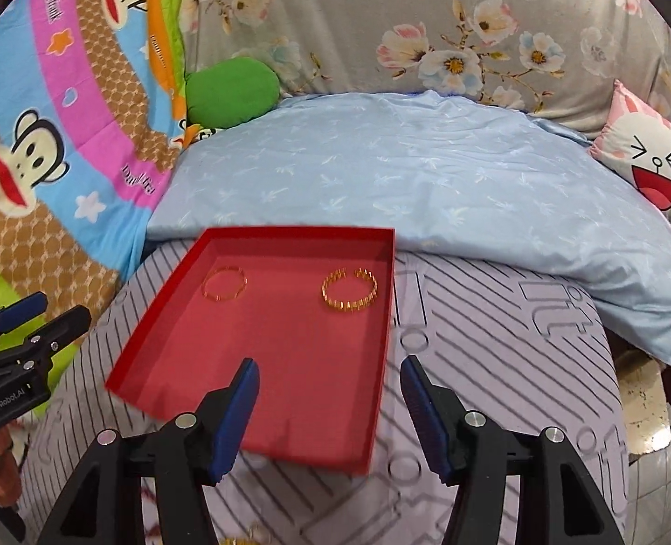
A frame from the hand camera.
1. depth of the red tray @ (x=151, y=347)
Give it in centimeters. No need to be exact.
25 centimeters
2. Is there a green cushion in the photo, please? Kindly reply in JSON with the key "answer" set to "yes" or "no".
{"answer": "yes"}
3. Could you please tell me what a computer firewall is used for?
Filtering network traffic to block unwanted connections
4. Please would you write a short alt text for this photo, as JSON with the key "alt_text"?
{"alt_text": "Two gold-coloured rings of jewellery in a shallow red tray, with black and blue gripper jaws in front and colourful fabrics behind."}
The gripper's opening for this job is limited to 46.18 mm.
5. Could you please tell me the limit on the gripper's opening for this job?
The gripper's opening is limited to 46.18 mm.
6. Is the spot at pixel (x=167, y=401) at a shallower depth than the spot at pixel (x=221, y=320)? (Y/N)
Y
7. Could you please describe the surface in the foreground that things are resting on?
They are resting on a surface covered with a light grey fabric that has dark lines and printed shapes.
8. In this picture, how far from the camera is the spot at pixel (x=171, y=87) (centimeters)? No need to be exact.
63 centimeters
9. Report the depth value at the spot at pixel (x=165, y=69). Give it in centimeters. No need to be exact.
59 centimeters
